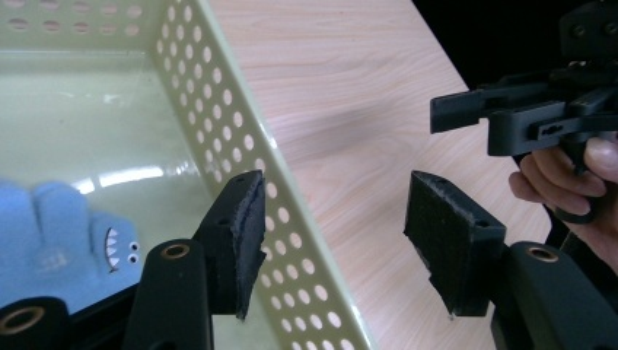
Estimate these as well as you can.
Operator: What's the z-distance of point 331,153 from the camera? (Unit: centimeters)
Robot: about 31.3 centimeters
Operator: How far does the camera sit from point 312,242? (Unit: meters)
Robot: about 0.161 meters
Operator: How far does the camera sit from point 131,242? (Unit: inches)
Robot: about 6.8 inches
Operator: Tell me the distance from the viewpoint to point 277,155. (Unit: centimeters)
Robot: about 16.9 centimeters
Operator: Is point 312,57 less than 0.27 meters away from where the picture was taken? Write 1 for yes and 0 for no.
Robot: 0
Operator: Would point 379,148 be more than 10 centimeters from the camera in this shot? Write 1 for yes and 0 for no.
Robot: 1
